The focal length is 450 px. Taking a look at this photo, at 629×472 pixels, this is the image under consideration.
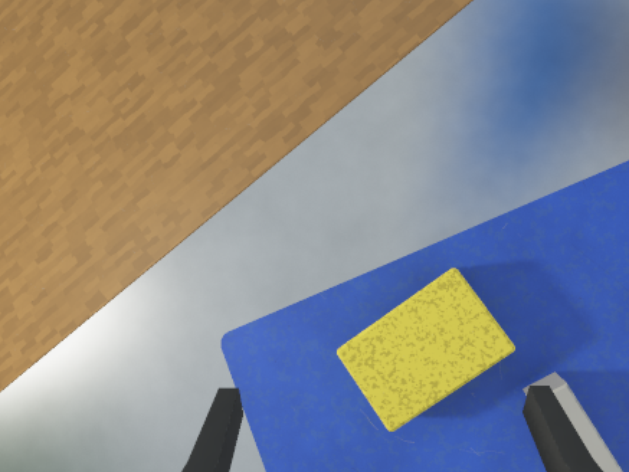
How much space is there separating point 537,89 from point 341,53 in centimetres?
105.4

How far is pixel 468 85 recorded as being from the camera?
0.314 metres

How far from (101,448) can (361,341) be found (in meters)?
0.241

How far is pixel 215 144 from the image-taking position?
136.2cm

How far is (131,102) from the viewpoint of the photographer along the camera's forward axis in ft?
4.767

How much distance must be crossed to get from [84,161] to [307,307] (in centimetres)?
138.2

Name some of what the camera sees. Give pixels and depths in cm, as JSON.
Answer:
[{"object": "sponge", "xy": [425, 350], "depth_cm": 27.8}]

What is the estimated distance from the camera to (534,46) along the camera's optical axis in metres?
0.303

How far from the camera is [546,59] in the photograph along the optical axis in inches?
11.82

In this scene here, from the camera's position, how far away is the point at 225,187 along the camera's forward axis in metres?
1.343

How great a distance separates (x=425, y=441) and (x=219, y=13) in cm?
139.5

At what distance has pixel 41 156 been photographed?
5.036 feet

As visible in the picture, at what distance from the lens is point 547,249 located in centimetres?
29.0

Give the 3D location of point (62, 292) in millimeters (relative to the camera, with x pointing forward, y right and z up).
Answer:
(1475, -775, -177)

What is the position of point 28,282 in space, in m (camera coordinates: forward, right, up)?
(1.515, -0.899, -0.149)
